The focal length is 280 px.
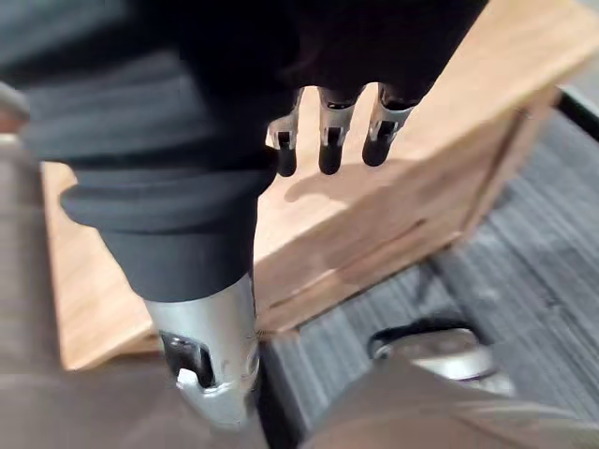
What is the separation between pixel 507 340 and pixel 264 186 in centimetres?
59.1

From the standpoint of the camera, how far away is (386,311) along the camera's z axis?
55.2 centimetres

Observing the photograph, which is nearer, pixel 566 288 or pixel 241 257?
pixel 241 257

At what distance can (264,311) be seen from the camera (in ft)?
1.34

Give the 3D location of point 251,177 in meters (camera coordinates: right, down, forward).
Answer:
(-0.009, -0.013, 0.062)

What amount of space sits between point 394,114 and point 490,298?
1.738 ft

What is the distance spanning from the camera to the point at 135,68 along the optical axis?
0.141 feet

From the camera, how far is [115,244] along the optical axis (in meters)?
0.06

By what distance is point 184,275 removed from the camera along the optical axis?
0.07m

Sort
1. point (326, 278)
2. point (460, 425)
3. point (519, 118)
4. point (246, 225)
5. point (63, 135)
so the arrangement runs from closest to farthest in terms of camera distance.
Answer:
point (63, 135), point (246, 225), point (460, 425), point (519, 118), point (326, 278)

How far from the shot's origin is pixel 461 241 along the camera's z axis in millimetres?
552

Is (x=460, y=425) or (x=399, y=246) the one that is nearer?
(x=460, y=425)

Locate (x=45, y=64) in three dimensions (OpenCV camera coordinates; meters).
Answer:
(-0.036, -0.025, 0.041)

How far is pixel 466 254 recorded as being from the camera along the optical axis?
0.54 m

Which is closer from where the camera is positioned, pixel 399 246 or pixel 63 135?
pixel 63 135

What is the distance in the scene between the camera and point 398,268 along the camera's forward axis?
543mm

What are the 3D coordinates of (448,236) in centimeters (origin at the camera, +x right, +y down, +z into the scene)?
(28.0, 0.2, 50.5)

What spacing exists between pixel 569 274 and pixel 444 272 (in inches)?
7.87

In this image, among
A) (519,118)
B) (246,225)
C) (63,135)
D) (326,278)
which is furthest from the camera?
(326,278)

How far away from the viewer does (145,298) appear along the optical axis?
0.228 feet

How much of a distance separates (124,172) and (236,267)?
1.30 inches

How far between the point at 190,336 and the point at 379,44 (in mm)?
84

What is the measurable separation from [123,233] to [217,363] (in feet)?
0.15
